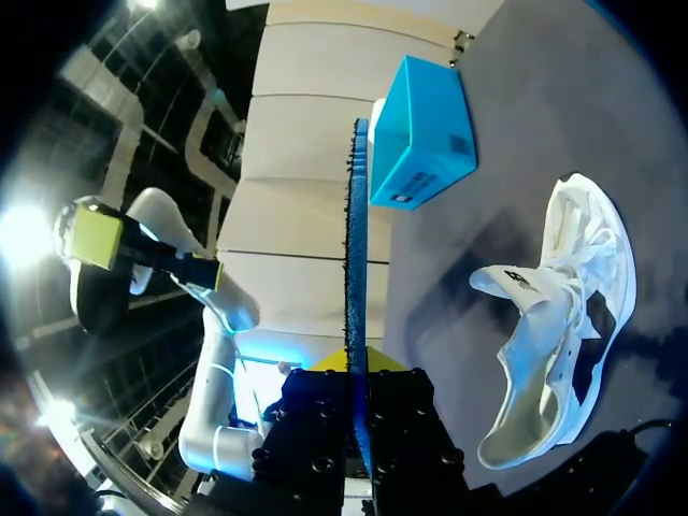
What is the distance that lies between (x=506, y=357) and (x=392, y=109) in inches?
27.47

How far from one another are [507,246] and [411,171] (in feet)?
0.81

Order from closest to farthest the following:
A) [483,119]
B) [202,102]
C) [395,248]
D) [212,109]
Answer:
[483,119] < [395,248] < [202,102] < [212,109]

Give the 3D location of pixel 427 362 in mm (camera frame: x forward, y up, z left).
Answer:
(510, -245, -171)

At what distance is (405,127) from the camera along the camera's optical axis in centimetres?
65.4

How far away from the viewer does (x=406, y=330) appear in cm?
67.1

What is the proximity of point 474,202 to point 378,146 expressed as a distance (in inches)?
17.71

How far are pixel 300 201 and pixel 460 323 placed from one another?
1634 mm

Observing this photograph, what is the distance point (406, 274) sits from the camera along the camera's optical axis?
72.1 cm

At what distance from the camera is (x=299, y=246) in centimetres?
161.1

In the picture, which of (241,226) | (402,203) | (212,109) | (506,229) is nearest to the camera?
(506,229)

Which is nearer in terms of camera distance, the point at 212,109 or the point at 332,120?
the point at 332,120

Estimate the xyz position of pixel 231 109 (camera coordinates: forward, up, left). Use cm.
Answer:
(427.2, 416.0, 340.2)

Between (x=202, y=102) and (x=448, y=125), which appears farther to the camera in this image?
(x=202, y=102)

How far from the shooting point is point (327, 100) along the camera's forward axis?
155.5 centimetres

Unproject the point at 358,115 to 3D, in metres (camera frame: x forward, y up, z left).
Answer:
(1.644, 1.282, 0.003)

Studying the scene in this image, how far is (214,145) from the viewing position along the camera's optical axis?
4.27 meters

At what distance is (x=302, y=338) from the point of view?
6.311 feet

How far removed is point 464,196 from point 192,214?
572.7cm

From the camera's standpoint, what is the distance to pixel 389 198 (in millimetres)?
611

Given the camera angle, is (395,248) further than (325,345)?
No

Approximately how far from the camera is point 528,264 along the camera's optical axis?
0.805 ft

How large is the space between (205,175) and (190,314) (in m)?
3.44
